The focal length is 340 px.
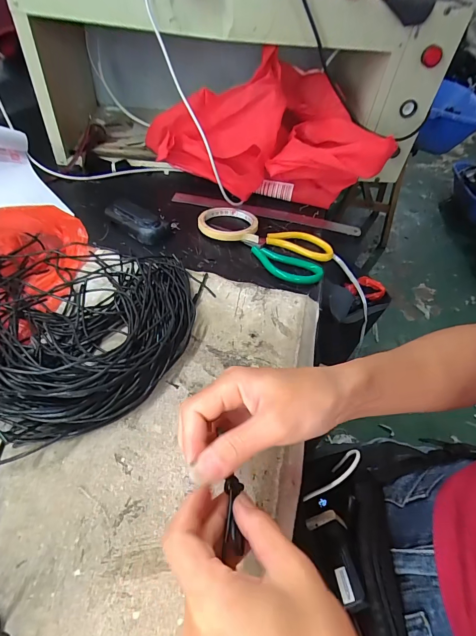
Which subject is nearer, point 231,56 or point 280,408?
point 280,408

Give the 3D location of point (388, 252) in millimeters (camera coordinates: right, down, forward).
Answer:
(769, -336, 1755)

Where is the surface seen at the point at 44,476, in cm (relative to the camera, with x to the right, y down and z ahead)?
(-14.7, 12.0, 26.0)

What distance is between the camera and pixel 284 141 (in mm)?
563

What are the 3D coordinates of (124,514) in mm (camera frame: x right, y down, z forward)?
(-82, 142, 248)

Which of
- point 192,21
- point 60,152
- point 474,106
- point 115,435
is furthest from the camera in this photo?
point 474,106

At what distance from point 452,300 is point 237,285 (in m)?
1.470

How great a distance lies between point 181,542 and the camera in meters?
0.172

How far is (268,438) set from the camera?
208 mm

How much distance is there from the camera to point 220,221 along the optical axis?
0.564m

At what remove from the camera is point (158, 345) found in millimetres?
320

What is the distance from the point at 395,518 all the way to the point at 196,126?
555 mm

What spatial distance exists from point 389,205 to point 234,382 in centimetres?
178.1

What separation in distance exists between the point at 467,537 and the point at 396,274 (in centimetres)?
156.1

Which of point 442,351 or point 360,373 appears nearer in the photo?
point 360,373

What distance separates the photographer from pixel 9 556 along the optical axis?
0.740 feet

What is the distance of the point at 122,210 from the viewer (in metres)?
0.518

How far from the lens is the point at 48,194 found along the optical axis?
1.858 ft

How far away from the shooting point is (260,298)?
1.347 feet

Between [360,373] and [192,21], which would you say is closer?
[360,373]

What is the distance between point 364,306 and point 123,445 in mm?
436

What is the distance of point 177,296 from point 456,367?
10.82 inches

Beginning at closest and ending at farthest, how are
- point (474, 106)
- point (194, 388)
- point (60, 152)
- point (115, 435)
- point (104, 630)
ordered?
point (104, 630), point (115, 435), point (194, 388), point (60, 152), point (474, 106)
